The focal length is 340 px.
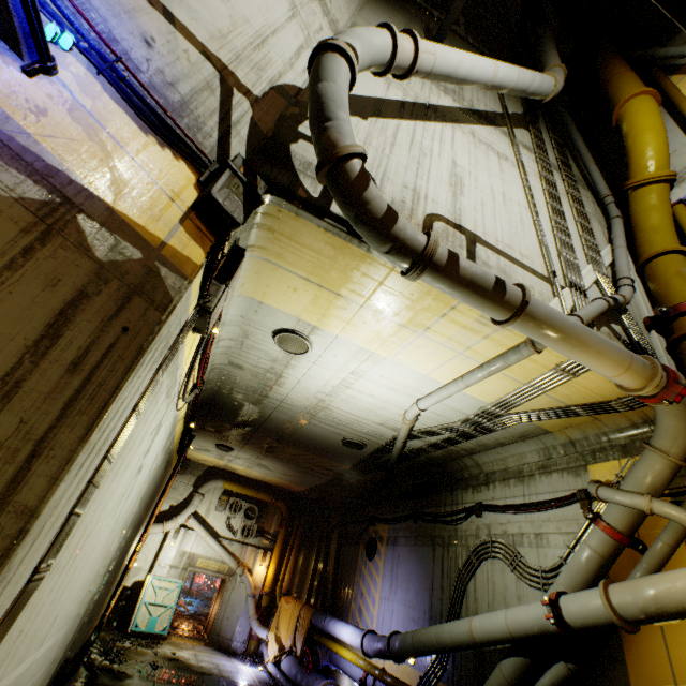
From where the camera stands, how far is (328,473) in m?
15.0

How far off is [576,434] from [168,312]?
27.8 feet

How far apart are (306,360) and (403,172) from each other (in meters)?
4.20

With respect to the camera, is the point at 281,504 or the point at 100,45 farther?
the point at 281,504

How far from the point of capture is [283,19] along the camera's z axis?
5531 mm

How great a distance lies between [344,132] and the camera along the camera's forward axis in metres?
3.94

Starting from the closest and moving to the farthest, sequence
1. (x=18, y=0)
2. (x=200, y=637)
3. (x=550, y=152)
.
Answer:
1. (x=18, y=0)
2. (x=550, y=152)
3. (x=200, y=637)

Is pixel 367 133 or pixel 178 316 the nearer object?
pixel 178 316

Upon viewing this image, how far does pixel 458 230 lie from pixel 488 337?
1.85 metres

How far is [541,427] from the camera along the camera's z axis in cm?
785

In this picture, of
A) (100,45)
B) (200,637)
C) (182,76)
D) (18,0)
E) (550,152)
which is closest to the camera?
(18,0)

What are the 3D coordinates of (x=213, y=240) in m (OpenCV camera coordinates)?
(-1.38, -1.09, 3.66)

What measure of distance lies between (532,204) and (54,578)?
9395 mm

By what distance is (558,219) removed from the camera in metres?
7.47

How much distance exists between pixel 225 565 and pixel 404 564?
10344mm

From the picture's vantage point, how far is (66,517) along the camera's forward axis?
269cm

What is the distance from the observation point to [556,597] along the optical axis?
18.8 ft

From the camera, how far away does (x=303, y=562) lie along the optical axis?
18578 millimetres

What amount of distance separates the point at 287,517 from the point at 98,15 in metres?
20.0

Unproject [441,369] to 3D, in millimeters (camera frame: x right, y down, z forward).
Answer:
(1951, 522, 6824)

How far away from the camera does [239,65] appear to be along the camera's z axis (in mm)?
4438

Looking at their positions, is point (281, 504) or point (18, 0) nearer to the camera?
point (18, 0)

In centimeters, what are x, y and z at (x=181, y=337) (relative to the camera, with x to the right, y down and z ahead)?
(-180, -7, 382)
